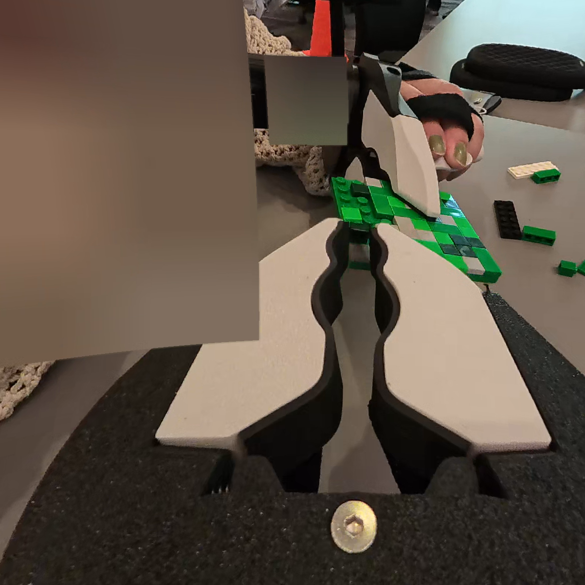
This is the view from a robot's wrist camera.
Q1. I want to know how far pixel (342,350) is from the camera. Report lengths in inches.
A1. Roughly 9.6 in from the viewpoint.

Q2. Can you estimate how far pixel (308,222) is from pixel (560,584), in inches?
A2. approx 11.8 in

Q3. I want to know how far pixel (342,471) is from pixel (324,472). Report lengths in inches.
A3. 0.3 in or so.

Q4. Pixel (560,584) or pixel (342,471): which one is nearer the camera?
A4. Pixel (560,584), I think.

